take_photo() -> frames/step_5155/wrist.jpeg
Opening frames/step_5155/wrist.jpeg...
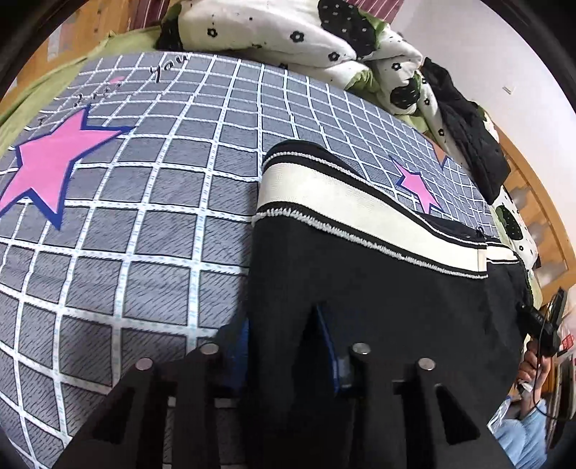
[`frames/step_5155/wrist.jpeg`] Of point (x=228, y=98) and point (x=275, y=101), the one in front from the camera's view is point (x=228, y=98).
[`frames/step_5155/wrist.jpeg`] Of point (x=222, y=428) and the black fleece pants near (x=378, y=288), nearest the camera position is point (x=222, y=428).
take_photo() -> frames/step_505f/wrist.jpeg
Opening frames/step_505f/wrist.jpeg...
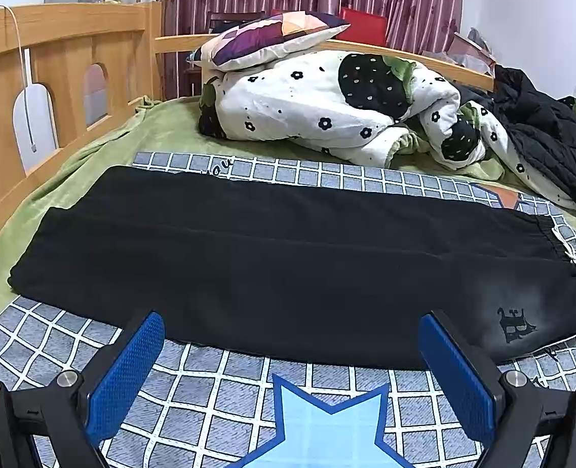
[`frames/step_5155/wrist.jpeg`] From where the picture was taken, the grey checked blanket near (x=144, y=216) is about 4.7in away.
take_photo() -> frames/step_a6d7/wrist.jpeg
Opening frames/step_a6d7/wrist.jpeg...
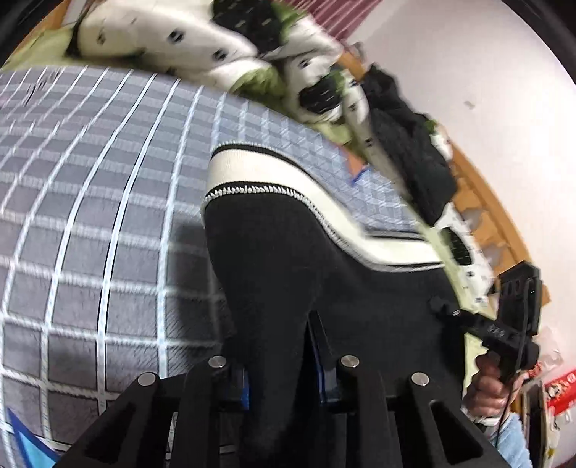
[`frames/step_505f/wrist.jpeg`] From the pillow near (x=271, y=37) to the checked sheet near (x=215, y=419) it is 27.9in.
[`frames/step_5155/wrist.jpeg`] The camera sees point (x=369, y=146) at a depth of 11.4in.
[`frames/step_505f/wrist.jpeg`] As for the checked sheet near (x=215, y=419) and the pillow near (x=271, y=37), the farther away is the pillow.
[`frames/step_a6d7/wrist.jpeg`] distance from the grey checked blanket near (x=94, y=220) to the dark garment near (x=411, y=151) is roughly 31.2in
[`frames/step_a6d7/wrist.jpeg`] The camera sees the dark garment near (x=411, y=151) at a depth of 25.6in.
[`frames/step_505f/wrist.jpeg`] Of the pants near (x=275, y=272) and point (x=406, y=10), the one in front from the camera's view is the pants near (x=275, y=272).
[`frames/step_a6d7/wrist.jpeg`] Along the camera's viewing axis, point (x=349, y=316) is 6.3in out.
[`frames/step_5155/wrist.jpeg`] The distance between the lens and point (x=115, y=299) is 3.6in.
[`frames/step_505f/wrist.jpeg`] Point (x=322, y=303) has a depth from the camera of 13.2in.
